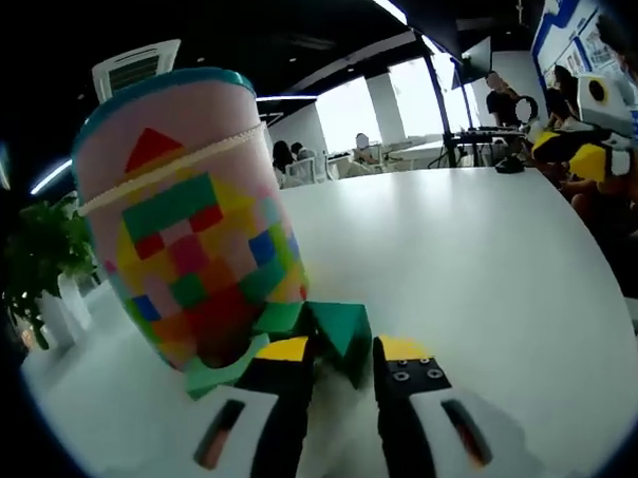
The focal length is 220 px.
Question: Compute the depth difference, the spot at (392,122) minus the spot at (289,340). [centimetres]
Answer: The spot at (392,122) is 403.5 centimeters farther back.

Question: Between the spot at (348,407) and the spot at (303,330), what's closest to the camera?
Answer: The spot at (348,407) is closest.

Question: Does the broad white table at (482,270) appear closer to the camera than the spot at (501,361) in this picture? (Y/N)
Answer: N.

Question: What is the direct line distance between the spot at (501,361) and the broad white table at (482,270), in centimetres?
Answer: Best guess: 9.3 centimeters.

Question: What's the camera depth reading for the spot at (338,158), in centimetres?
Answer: About 439.3 centimeters.

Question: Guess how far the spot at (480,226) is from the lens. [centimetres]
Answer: Around 21.5 centimeters.

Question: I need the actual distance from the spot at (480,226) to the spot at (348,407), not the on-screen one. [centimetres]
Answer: Roughly 24.1 centimeters in a straight line.

